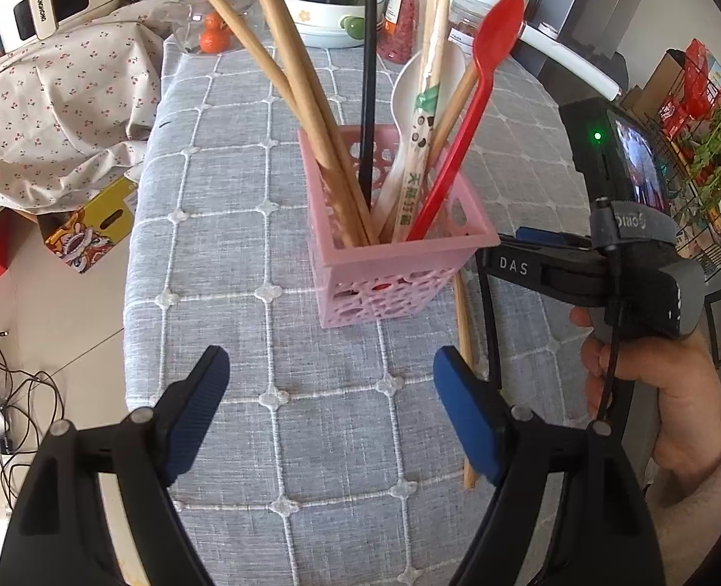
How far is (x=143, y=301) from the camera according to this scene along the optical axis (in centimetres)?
18.1

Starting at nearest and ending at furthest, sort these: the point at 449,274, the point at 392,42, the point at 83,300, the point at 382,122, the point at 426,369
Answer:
the point at 449,274, the point at 426,369, the point at 382,122, the point at 392,42, the point at 83,300

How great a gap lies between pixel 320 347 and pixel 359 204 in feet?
0.306

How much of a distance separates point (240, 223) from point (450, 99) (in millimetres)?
166

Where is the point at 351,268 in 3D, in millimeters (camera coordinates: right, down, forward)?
(-4, -10, 124)

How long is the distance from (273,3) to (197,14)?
1.097ft

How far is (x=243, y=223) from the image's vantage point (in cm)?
21.6

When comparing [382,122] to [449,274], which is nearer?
[449,274]

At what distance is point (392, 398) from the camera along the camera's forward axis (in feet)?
0.619

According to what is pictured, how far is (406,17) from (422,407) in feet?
1.372

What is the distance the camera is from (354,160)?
15.0 centimetres

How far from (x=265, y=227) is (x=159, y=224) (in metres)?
0.087

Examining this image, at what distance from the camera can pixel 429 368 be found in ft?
0.657

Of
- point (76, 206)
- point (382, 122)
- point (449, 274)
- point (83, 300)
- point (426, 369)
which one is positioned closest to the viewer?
point (449, 274)

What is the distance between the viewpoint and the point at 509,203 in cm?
27.1

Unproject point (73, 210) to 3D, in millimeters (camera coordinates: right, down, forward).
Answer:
(-495, -135, 358)

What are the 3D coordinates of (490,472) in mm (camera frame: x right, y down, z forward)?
(35, 48, 68)

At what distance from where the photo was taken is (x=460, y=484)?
172 millimetres

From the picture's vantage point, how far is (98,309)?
17.61 inches

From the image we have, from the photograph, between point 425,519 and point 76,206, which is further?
point 76,206

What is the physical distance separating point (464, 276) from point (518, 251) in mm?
84

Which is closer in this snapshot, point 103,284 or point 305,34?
point 305,34

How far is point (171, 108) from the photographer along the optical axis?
24.8 cm
